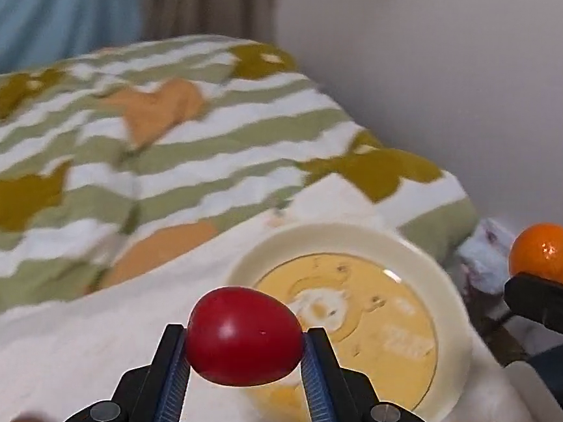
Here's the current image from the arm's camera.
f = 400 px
The real-world width of the small red fruit at [243, 337] is close to 33 mm.
The orange at [547, 252] appears at a camera distance of 133 mm.
The distance of the orange at [547, 252] from the small red fruit at [243, 337] is about 132 mm.
The depth of the small red fruit at [243, 337] is 104 mm.
